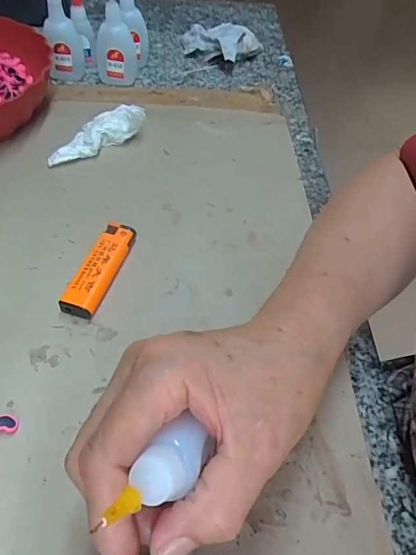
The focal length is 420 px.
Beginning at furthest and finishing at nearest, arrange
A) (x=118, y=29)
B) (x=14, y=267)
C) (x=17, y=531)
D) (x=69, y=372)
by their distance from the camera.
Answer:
(x=118, y=29) → (x=14, y=267) → (x=69, y=372) → (x=17, y=531)

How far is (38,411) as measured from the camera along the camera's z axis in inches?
9.19

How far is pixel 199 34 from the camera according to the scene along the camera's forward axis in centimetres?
57.1

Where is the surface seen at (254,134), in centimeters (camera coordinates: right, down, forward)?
(4.8, -14.6, 44.5)

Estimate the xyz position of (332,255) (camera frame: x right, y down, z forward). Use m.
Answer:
(0.071, -0.012, 0.248)

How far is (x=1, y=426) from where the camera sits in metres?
0.220

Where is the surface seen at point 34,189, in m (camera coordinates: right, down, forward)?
(-0.146, -0.074, 0.353)

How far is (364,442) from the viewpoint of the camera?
247 millimetres

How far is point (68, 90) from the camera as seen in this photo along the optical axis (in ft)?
1.583

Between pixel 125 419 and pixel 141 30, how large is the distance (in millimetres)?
537

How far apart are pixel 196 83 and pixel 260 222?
26.7 centimetres

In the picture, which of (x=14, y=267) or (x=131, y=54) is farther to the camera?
(x=131, y=54)

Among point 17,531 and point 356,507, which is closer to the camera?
point 17,531

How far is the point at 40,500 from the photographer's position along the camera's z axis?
20.2 cm

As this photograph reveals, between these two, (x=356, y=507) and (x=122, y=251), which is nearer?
(x=356, y=507)

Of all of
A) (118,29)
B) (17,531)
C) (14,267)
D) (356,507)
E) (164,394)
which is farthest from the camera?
(118,29)

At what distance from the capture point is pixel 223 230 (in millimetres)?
342

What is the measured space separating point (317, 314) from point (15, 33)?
0.480 m

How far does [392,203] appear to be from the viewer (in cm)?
28.9

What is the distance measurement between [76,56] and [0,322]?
372 mm

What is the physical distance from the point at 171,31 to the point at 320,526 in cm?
65.3

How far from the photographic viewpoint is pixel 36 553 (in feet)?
0.612

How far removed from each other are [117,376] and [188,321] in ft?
0.390
